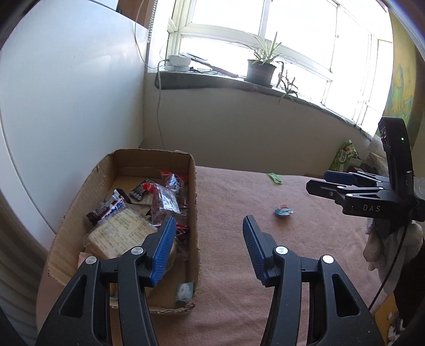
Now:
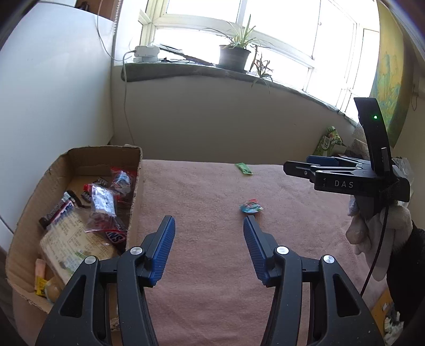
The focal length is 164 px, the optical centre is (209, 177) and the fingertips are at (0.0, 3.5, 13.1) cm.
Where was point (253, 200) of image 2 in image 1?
[284, 205]
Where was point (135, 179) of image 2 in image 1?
[187, 182]
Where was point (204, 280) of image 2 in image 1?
[248, 270]
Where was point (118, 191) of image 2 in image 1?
[174, 192]
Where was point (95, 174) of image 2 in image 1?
[141, 176]
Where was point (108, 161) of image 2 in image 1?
[156, 164]
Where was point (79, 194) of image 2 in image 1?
[127, 192]
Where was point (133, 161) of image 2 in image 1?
[182, 166]
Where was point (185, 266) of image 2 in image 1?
[233, 258]
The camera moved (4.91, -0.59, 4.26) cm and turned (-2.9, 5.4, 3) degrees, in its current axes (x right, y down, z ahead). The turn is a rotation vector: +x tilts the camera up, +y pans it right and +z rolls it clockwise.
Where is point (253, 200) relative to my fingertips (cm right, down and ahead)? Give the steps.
Same point in image 1: (284, 205)
Lens distortion: too large to triangulate
Estimated depth ≈ 27.6 cm
Right of the camera ≈ 7.6 cm
Down from the camera ≈ 4.1 cm
From the fingertips = (right, down, depth) − fingertips = (7.6, 4.1, 27.6) − (0.0, 3.5, 13.1) = (7.6, 0.6, 14.5) cm
Is that point where the fingertips would close? no
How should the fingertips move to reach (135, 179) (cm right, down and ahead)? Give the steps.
Same point in image 1: (187, 182)
Lens distortion: too large to triangulate
Estimated depth ≈ 24.6 cm
Right of the camera ≈ -12.0 cm
Down from the camera ≈ 0.4 cm
From the fingertips = (right, down, depth) − fingertips = (-12.0, 0.4, 24.6) − (0.0, 3.5, 13.1) = (-12.0, -3.1, 11.5) cm
Is that point where the fingertips would close? no
